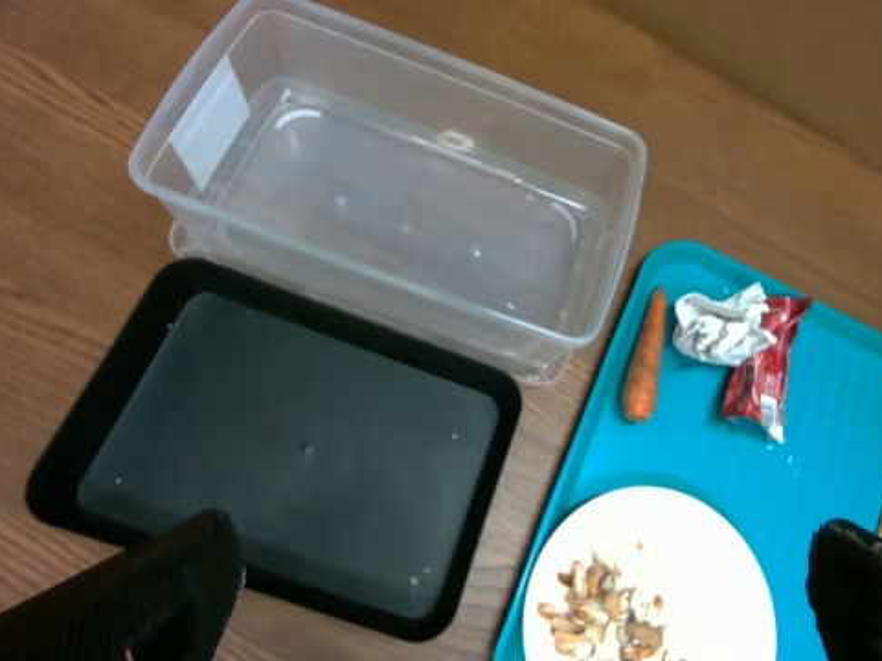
For alignment with the plate near column 678, row 549, is a rightward move of the end effector required? Return a boolean.
Answer:
True
Are my fingertips within 70 cm of the black tray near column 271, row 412? Return a boolean.
Answer:
True
What direction, left or right, puts the gripper in line with the carrot?
Answer:
Right
What is the forward (approach-axis) distance from the jaw tips to the carrot? Roughly is fine.
Answer:
34 cm
